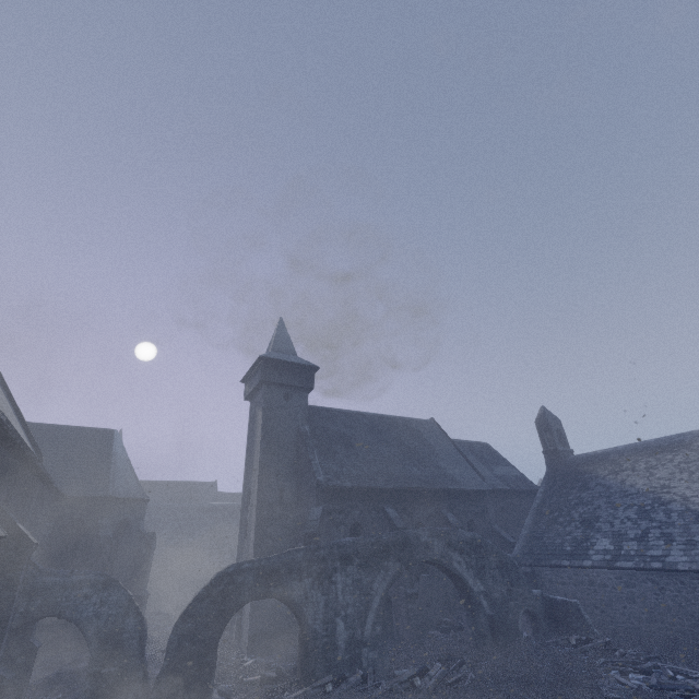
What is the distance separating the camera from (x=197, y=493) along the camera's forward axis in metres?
51.1

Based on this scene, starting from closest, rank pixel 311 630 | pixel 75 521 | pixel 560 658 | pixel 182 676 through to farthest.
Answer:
pixel 182 676 < pixel 311 630 < pixel 560 658 < pixel 75 521

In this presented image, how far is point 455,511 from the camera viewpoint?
22453mm

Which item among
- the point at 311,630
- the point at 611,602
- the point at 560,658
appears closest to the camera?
the point at 311,630

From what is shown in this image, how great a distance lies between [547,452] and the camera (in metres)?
26.3

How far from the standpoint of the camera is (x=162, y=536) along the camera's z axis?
3481 cm

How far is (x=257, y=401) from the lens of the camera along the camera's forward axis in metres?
23.2

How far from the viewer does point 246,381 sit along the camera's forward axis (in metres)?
25.6

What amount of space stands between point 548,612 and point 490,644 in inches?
155

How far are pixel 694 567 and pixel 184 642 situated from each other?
64.6ft

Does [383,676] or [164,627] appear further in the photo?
[164,627]

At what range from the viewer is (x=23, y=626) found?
1127 cm

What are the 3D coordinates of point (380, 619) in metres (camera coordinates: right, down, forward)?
(1.20, 10.38, 13.42)

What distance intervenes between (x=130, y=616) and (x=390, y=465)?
14.9 metres

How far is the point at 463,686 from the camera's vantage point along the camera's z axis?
11.4 metres

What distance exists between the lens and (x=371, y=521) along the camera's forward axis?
19.3 meters

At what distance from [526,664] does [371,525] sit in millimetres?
8548

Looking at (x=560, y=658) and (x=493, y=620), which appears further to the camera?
(x=493, y=620)

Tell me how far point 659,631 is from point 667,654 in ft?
9.86

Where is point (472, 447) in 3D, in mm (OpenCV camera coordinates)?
(10734, 8539, 30531)

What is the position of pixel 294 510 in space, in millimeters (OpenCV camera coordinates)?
(-3139, 9168, 19891)

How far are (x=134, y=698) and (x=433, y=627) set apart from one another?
46.0 feet

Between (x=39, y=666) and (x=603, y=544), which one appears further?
(x=603, y=544)
